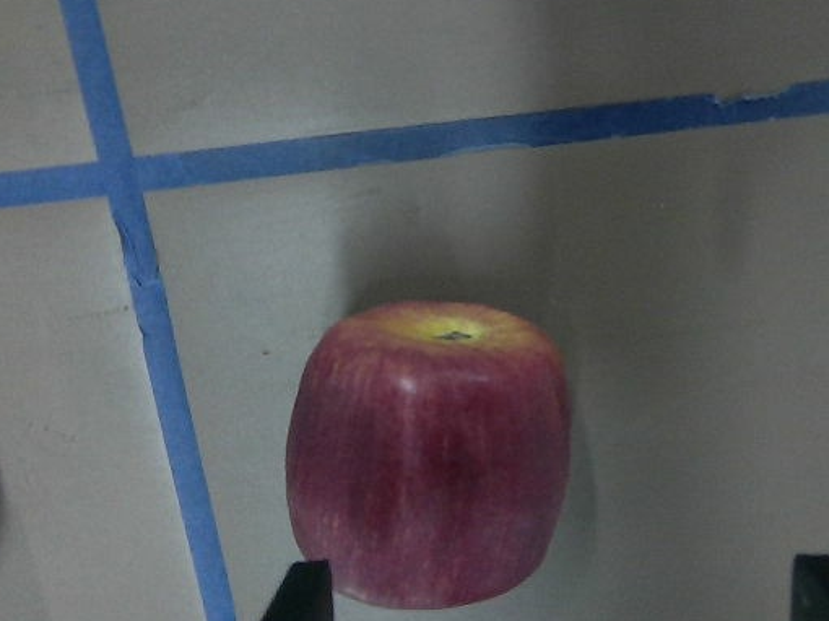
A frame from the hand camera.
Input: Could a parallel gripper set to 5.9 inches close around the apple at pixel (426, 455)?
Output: Yes
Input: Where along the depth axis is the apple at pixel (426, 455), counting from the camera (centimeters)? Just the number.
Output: 17.0
